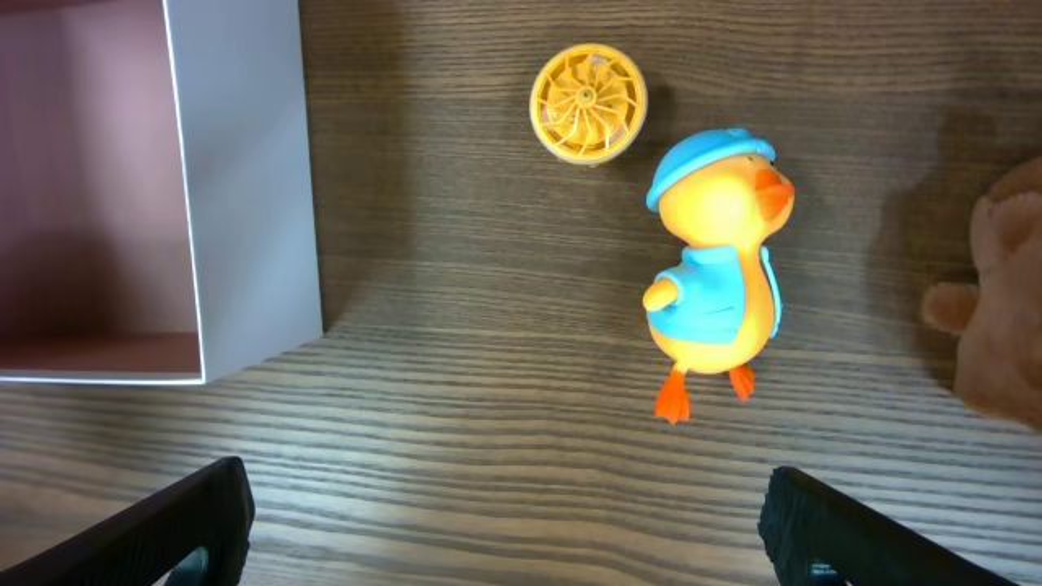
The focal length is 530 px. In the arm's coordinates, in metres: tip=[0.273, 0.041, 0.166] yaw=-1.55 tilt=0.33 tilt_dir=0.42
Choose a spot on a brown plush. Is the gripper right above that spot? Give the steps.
Brown plush: at (989, 311)
Going straight down, the gripper lands at: (564, 316)
Error right in the image ~ 0.173 m
Error up in the image ~ 0.012 m
Image right, in the arm's axes = (cos(yaw), sin(yaw)) = (cos(-1.55), sin(-1.55)) = (0.021, -1.000)
Image up, in the arm's axes = (-sin(yaw), cos(yaw)) = (1.000, 0.021)
Move = error right * image right + error up * image up = 0.173 * (0.021, -1.000) + 0.012 * (1.000, 0.021) = (0.016, -0.173) m
New position = tip + move = (0.273, 0.041) + (0.016, -0.173) = (0.289, -0.132) m
Distance to move = sqrt(0.016**2 + (-0.173)**2) = 0.174 m
Lined up (within 0.02 m)? 0.174 >= 0.02, so no
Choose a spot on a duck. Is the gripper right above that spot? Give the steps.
Duck: at (722, 196)
Going straight down, the gripper lands at: (564, 316)
Error right in the image ~ 0.063 m
Error up in the image ~ 0.058 m
Image right, in the arm's axes = (cos(yaw), sin(yaw)) = (cos(-1.55), sin(-1.55)) = (0.021, -1.000)
Image up, in the arm's axes = (-sin(yaw), cos(yaw)) = (1.000, 0.021)
Move = error right * image right + error up * image up = 0.063 * (0.021, -1.000) + 0.058 * (1.000, 0.021) = (0.059, -0.062) m
New position = tip + move = (0.273, 0.041) + (0.059, -0.062) = (0.332, -0.021) m
Distance to move = sqrt(0.059**2 + (-0.062)**2) = 0.086 m
Lined up (within 0.02 m)? 0.086 >= 0.02, so no
